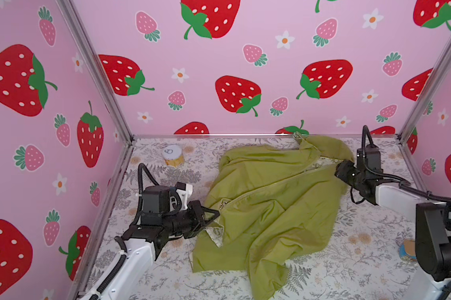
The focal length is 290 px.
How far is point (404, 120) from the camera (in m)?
1.21
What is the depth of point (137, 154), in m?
1.19
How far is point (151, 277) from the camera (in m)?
0.87
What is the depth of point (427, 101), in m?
1.11
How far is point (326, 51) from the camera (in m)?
0.98
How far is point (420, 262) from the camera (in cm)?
53.9
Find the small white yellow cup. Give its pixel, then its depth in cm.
(172, 156), 110.8 cm
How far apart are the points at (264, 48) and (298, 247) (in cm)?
66.0
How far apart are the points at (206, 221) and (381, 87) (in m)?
0.83
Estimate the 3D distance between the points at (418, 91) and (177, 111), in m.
0.95
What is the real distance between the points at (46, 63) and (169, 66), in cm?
37.3
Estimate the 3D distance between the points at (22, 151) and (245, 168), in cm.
63.1
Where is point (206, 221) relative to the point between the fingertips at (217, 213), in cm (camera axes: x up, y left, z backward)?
-1.2, 2.4, 5.9
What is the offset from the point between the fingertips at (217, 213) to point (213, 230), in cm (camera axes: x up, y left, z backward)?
-6.9, 2.5, -8.9
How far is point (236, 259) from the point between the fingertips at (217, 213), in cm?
16.7
